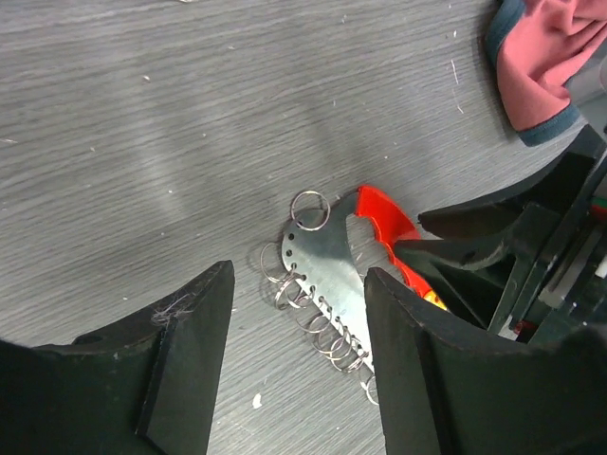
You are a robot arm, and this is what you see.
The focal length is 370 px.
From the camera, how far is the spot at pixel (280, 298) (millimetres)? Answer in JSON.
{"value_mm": 221}
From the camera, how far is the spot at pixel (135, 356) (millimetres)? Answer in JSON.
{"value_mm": 63}
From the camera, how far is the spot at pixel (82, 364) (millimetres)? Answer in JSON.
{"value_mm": 49}
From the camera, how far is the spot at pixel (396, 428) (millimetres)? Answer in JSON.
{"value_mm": 98}
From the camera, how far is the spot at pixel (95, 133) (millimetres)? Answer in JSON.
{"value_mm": 162}
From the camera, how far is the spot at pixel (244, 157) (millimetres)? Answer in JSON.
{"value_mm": 197}
